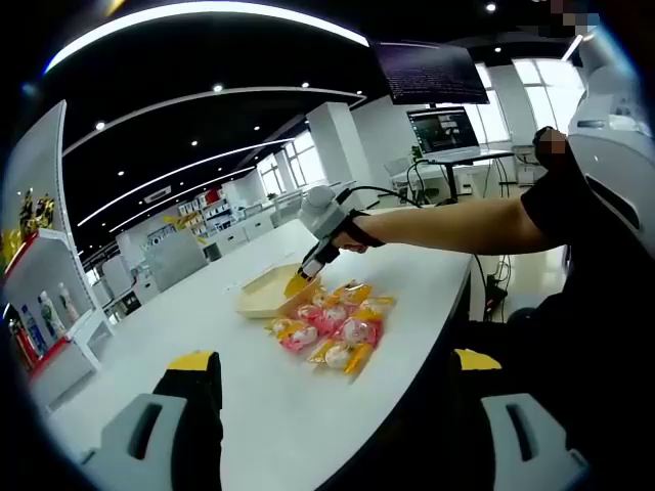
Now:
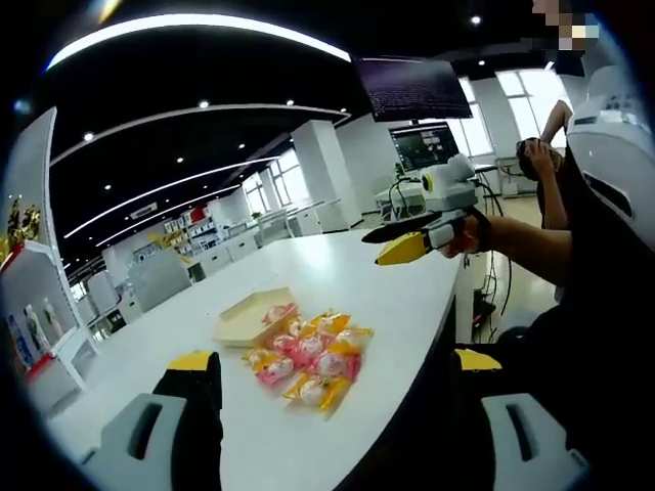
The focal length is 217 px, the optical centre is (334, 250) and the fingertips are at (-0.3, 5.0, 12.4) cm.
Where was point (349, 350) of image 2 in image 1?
[372, 317]
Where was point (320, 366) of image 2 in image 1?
[345, 332]
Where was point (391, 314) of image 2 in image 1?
[411, 286]
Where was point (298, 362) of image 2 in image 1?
[322, 330]
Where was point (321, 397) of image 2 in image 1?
[347, 361]
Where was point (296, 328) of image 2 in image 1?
[319, 299]
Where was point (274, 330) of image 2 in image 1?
[297, 301]
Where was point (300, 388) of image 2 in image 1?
[325, 353]
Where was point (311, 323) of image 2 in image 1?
[334, 294]
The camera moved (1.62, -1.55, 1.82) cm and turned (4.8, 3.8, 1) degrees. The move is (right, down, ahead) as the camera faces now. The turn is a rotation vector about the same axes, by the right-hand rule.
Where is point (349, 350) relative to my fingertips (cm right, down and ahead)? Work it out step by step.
Same point in image 1: (372, 317)
Lens distortion: too large to triangulate
Depth ≈ 26.5 cm
Right of the camera ≈ 1.9 cm
Down from the camera ≈ 13.2 cm
From the fingertips = (right, down, depth) − fingertips = (1.9, 13.2, 26.5) − (-0.3, 5.0, 12.4) = (2.2, 8.2, 14.1) cm
Between the fingers? no
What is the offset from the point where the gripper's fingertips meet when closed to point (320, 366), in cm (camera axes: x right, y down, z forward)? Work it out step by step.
Same point in image 1: (345, 332)
Lens distortion: too large to triangulate
Depth ≈ 24.4 cm
Right of the camera ≈ -1.8 cm
Down from the camera ≈ 14.6 cm
From the fingertips = (right, down, depth) − fingertips = (-1.8, 14.6, 24.4) − (-0.3, 5.0, 12.4) = (-1.5, 9.6, 12.0) cm
Between the fingers? no
